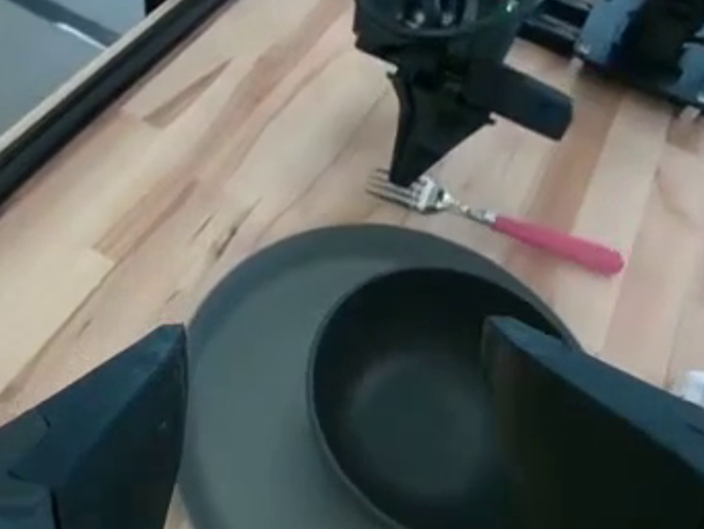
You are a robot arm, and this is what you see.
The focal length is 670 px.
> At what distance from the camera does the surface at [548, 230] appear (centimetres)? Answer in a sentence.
Along the camera's viewing axis, the surface at [548, 230] is 52.5 centimetres out.
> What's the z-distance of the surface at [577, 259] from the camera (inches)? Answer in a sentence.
Relative to the camera, the surface at [577, 259] sits at a depth of 20.3 inches.
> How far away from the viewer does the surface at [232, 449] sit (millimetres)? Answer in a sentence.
The distance between the lens and the surface at [232, 449] is 381 millimetres.
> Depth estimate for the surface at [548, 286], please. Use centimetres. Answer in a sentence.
The z-distance from the camera to the surface at [548, 286] is 49.7 centimetres.
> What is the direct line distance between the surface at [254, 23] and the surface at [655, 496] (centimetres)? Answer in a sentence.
Measured in 3D, the distance from the surface at [254, 23] to the surface at [655, 496] is 59.2 centimetres.
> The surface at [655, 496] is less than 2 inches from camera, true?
Nope
